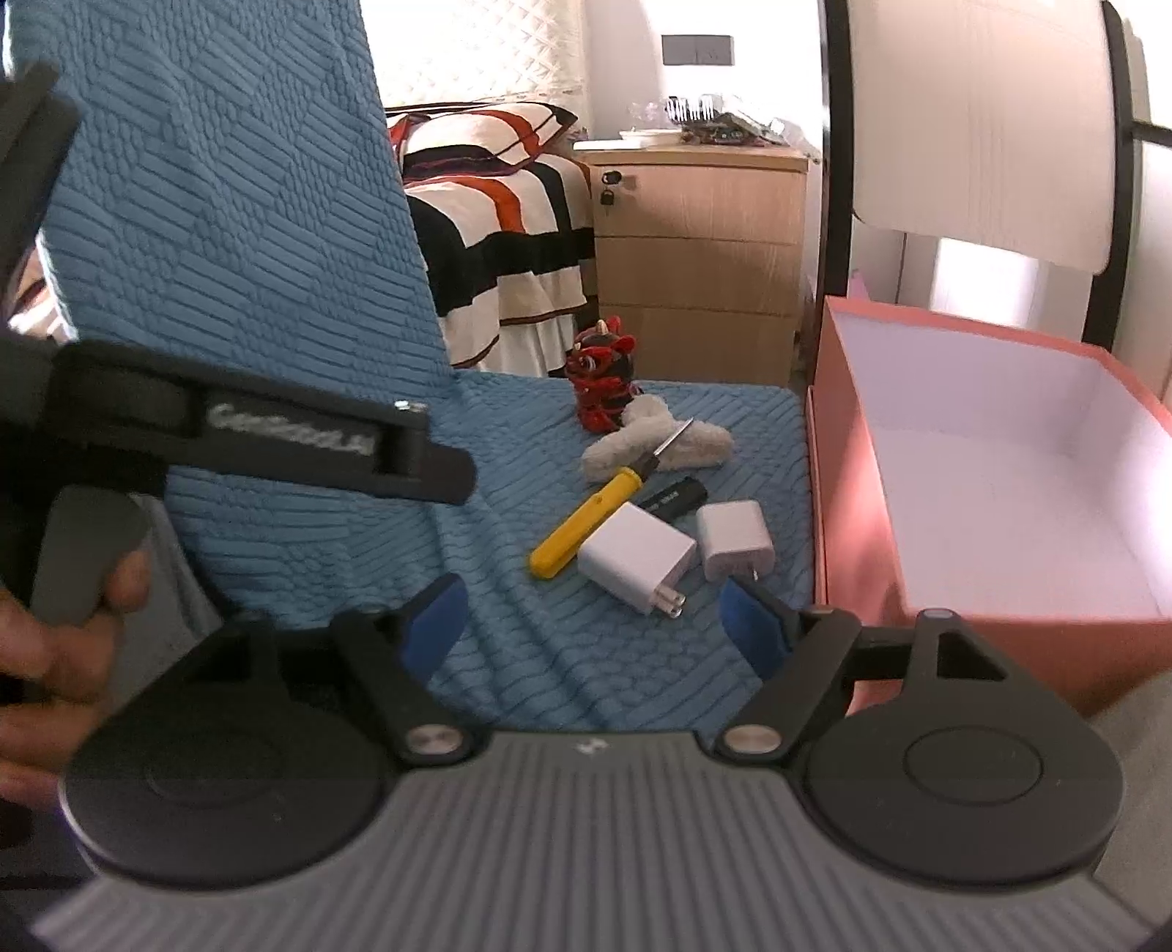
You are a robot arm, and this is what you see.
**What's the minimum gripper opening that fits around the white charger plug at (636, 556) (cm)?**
around 5.7cm

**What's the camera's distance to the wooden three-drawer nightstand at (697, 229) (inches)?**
around 37.6in

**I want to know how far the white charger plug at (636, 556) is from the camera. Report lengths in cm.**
around 31.1cm

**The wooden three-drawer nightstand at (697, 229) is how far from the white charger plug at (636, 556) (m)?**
around 0.823m

